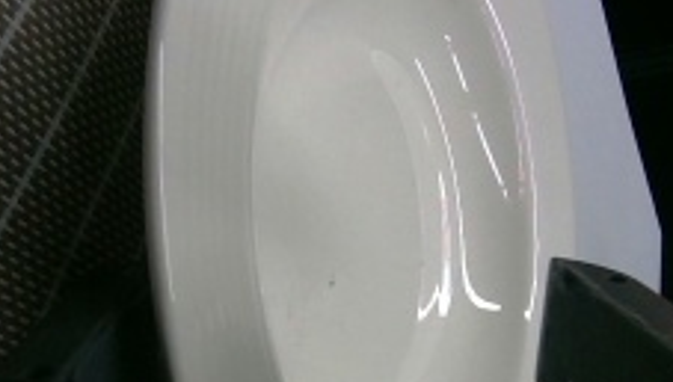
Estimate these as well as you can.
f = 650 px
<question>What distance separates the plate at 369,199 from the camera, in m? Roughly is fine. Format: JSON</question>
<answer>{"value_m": 0.18}</answer>
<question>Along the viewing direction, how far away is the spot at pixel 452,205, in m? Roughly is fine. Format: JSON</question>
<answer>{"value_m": 0.22}</answer>
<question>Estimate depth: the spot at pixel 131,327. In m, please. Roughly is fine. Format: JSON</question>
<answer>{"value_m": 0.08}</answer>
